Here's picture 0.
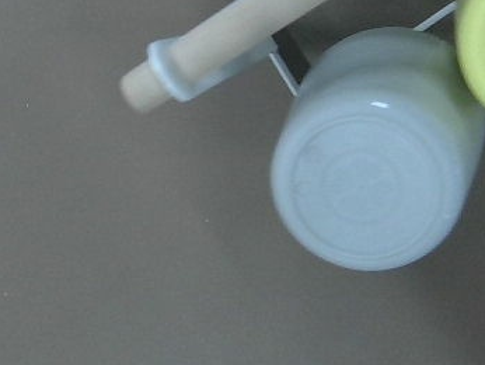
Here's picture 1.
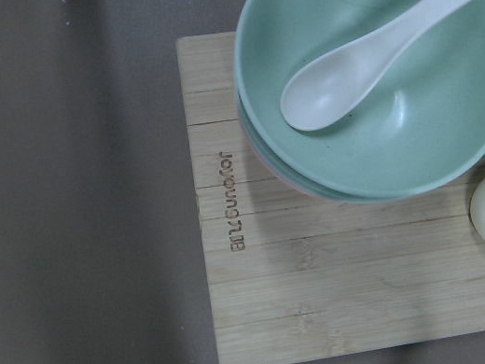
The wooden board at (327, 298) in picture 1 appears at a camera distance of 12 inches.
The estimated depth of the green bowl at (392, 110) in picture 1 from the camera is 10 inches.
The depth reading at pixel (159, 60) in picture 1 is 12 inches.
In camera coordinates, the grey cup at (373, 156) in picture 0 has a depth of 8 inches.
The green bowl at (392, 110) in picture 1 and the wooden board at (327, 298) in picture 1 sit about 5 inches from each other.
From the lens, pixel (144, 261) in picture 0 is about 16 inches away.
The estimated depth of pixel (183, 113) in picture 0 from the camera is 15 inches.
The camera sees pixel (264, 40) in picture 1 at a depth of 9 inches.
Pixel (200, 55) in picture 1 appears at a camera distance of 12 inches.
